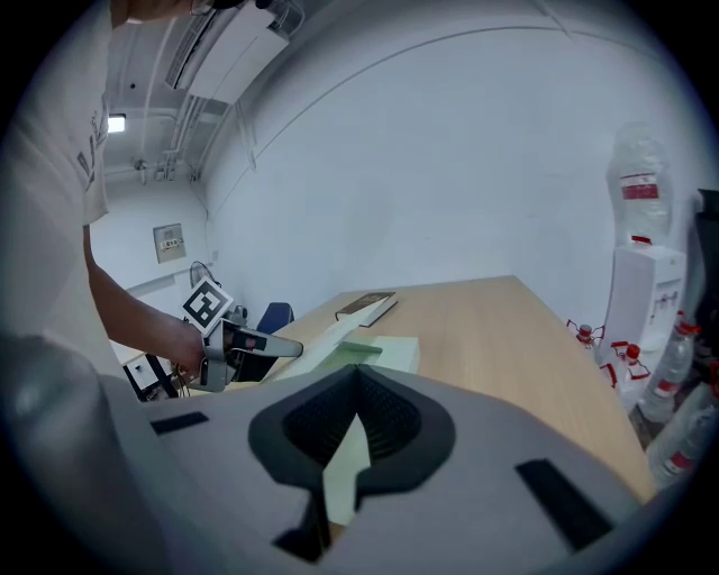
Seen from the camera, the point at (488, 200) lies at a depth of 60.6 centimeters.
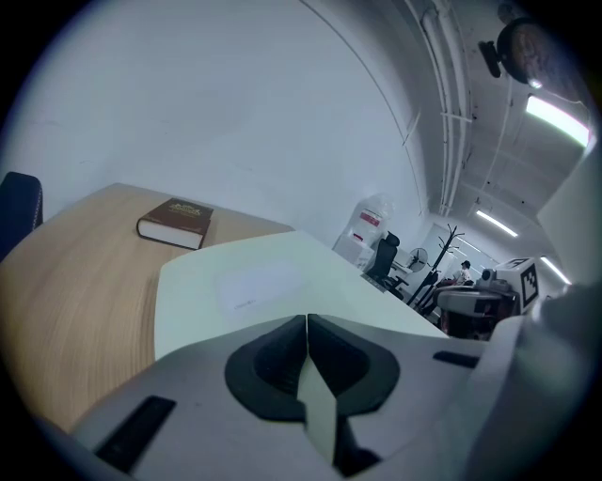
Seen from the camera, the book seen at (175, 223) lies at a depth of 26.9 centimeters.
